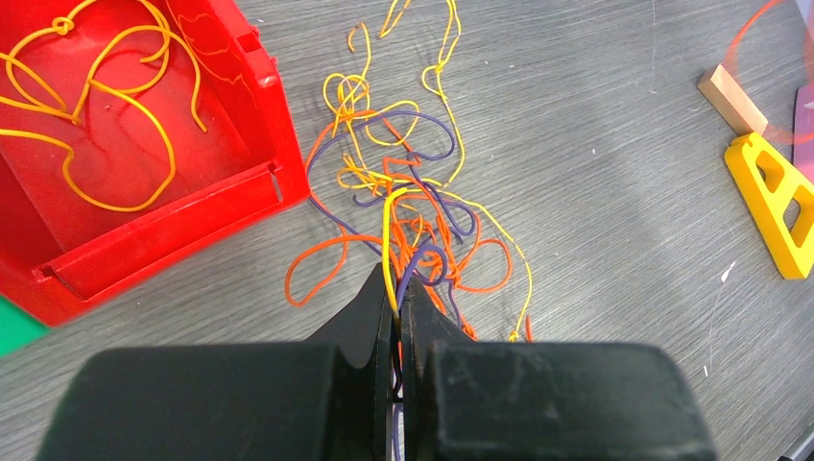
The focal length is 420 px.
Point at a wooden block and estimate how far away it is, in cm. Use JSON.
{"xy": [719, 86], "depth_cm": 36.9}
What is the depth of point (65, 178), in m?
0.196
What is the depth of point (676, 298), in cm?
32.6
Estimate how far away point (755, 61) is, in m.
0.418
